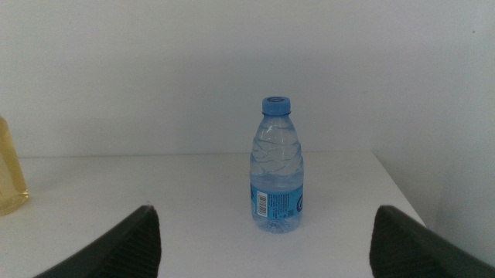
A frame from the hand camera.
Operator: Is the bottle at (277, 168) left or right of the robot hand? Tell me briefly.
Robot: Right for the bottle at (277, 168).
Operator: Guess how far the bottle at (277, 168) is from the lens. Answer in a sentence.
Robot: It's roughly 39.4cm from the lens.
